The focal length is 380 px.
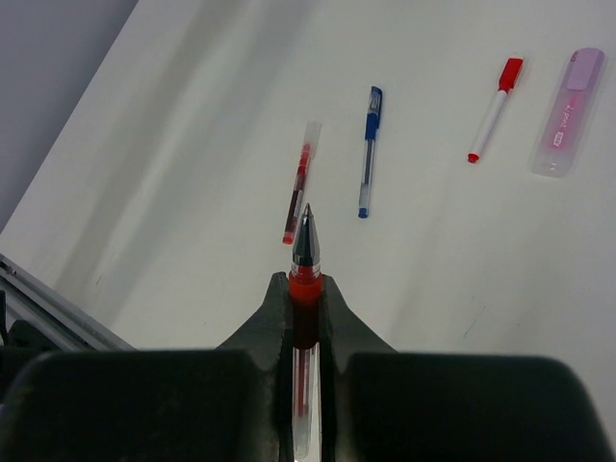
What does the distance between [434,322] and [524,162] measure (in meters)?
0.157

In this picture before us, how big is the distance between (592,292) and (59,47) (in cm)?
82.3

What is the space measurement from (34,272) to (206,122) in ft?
1.125

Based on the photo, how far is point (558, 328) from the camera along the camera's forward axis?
270mm

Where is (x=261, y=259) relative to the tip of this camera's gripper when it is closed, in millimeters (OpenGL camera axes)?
(-51, -6, -245)

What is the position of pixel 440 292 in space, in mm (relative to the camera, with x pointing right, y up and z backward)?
(106, -47, -312)

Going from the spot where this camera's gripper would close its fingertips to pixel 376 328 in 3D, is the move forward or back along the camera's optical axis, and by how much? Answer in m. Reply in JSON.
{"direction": "forward", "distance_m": 0.174}

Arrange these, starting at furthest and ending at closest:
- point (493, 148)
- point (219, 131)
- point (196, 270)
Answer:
point (219, 131)
point (196, 270)
point (493, 148)

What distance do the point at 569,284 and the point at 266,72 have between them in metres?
0.409

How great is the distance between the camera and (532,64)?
34.4 centimetres

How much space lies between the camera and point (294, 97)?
0.451 meters

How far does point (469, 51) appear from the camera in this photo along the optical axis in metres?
0.375

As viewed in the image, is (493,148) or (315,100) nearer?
(493,148)

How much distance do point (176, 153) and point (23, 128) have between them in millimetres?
341

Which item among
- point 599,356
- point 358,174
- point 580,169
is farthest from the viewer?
point 358,174

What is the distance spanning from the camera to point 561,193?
0.979 feet

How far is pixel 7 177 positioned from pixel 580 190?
809 mm

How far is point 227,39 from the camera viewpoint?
0.544m

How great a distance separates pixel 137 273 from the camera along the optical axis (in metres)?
0.461

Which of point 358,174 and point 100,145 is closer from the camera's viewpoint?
point 358,174

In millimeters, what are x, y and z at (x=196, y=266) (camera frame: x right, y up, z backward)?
(-130, -35, -427)

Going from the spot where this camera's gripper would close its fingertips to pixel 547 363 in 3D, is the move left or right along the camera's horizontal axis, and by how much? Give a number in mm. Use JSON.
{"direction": "right", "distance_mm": 23}

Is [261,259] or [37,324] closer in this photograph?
[261,259]

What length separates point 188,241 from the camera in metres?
0.445

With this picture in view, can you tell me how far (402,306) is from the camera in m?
0.320

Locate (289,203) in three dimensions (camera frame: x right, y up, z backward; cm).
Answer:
(-2.4, 3.4, -40.3)

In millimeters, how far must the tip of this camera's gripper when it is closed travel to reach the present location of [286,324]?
54
